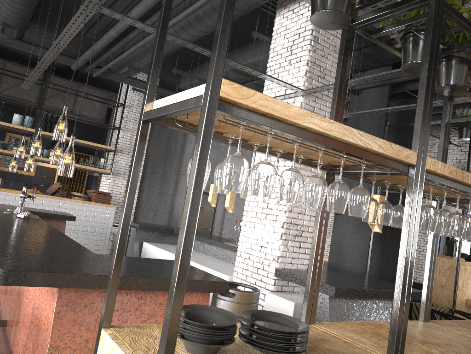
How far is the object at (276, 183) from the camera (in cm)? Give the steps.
Edges: (279, 149), (271, 202)
Real size ≈ 26.9 cm
Apparent size = √((279 − 271)² + (202 − 149)²) = 54 px
Focal length ≈ 410 px
Depth = focal length × real size / apparent size = 410 × 26.9 / 54 = 204.2 cm
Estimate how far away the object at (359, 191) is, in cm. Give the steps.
Edges: (363, 163), (356, 217)
Real size ≈ 26.1 cm
Apparent size = √((363 − 356)² + (217 − 163)²) = 54 px
Depth = focal length × real size / apparent size = 410 × 26.1 / 54 = 198.2 cm
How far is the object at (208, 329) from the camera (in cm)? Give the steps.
Edges: (179, 323), (235, 329)
Real size ≈ 22.9 cm
Apparent size = √((235 − 179)² + (329 − 323)²) = 56 px
Depth = focal length × real size / apparent size = 410 × 22.9 / 56 = 167.7 cm
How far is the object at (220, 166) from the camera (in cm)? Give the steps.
Edges: (228, 134), (218, 193)
Real size ≈ 27.8 cm
Apparent size = √((228 − 218)² + (193 − 134)²) = 60 px
Depth = focal length × real size / apparent size = 410 × 27.8 / 60 = 190.0 cm
